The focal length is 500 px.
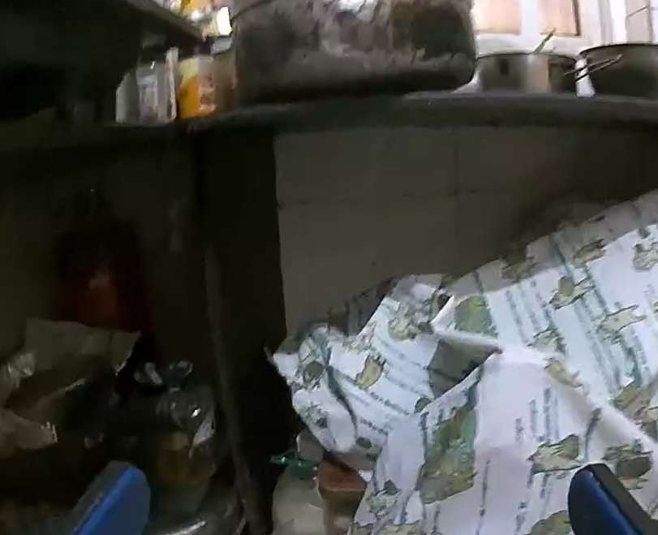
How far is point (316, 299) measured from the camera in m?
0.868

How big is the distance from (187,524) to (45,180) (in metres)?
0.641

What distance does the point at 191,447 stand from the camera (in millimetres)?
511

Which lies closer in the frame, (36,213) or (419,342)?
(419,342)

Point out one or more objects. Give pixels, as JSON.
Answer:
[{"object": "white patterned cloth", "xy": [567, 464]}]

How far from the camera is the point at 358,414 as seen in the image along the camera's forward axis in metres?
0.500

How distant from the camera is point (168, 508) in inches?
19.69

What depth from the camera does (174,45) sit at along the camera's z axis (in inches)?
17.88

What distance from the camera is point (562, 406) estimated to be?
1.055 feet

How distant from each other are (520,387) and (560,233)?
29.8cm

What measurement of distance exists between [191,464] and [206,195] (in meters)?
0.304

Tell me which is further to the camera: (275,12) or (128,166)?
(128,166)

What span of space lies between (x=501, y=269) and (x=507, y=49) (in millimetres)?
342

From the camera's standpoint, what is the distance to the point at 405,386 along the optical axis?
52.2 cm

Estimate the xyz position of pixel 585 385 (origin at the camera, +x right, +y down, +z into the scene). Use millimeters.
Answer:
(187, 83, 321)

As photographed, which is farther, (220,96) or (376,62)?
(220,96)

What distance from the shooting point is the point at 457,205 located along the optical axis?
2.614 ft

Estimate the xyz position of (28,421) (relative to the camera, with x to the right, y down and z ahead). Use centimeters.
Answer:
(-34.9, 16.6, 47.8)
